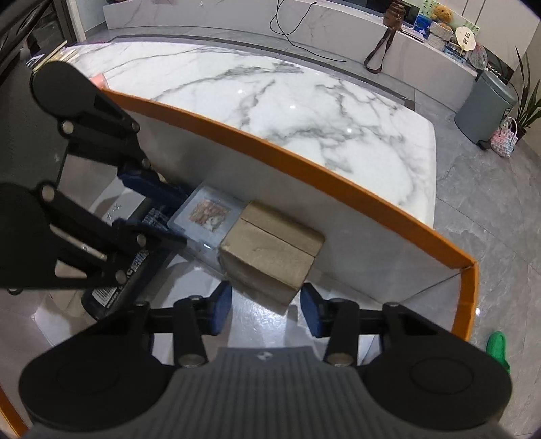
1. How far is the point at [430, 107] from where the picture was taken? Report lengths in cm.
110.3cm or so.
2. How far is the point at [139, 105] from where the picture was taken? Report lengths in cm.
14.9cm or so.
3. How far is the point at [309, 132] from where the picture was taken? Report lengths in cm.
30.0cm or so.
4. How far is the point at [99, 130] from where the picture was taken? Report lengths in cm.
12.3cm or so.
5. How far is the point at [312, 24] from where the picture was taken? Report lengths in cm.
114.0cm or so.
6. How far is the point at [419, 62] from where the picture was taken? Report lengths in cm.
102.5cm or so.
